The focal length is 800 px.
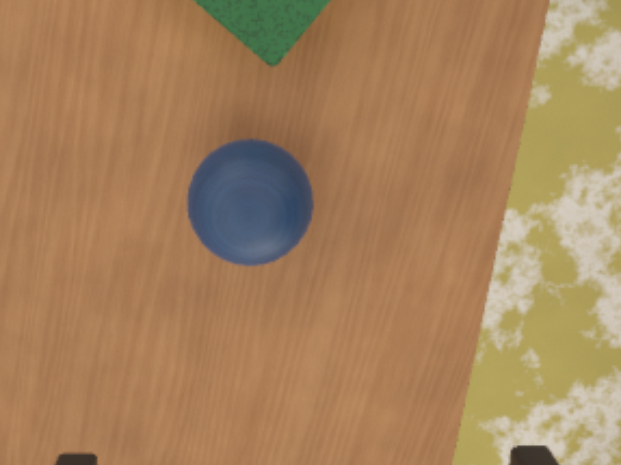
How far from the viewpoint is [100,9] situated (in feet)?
1.18

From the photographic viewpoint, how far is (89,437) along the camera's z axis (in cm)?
42.0

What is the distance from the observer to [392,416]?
0.42 meters

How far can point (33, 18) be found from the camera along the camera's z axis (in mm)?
359

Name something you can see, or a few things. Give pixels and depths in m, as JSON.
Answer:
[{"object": "ball", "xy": [249, 202], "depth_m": 0.330}]

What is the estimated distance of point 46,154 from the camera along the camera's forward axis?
376 millimetres

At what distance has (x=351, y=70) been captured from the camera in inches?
14.69

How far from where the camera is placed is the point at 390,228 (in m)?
0.40

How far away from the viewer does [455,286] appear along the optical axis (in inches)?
15.97
